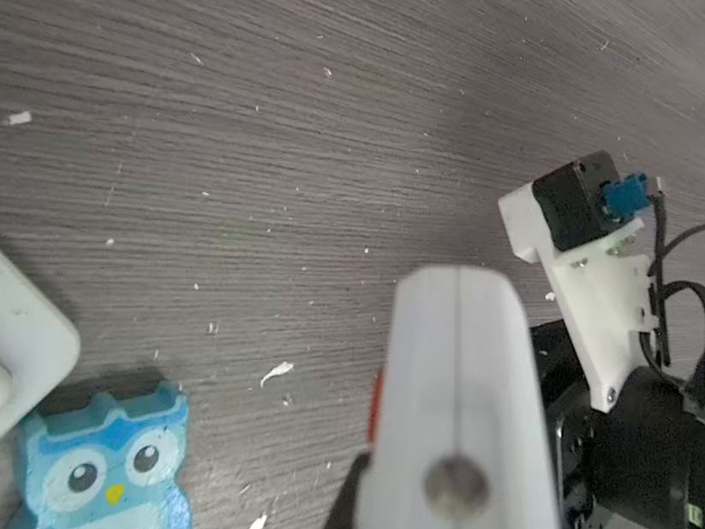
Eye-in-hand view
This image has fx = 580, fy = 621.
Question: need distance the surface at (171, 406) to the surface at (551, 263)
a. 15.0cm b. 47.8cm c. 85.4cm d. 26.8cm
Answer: a

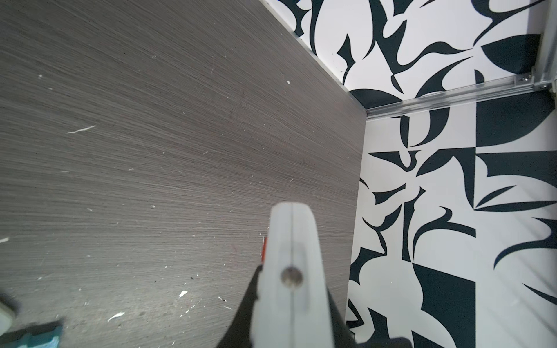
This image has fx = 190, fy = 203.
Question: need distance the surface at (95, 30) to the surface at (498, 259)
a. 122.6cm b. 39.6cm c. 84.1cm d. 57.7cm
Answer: c

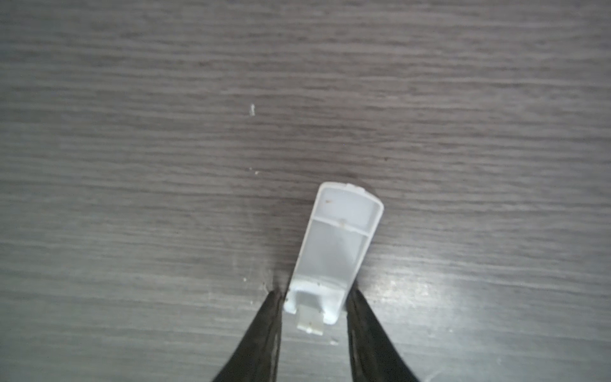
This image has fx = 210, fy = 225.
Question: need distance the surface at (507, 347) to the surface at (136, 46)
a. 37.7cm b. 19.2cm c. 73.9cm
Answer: b

